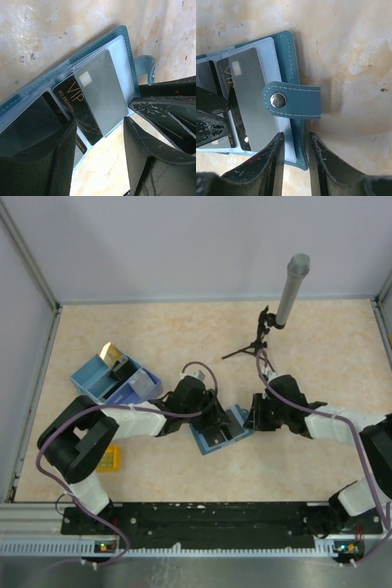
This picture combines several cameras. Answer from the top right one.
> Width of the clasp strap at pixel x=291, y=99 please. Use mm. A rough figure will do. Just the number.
23
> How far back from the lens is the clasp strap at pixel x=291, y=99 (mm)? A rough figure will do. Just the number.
127
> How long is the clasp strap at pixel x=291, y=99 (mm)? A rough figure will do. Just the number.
40
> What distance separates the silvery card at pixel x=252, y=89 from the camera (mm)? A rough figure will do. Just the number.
155
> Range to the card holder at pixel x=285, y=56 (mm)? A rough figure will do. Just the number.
137
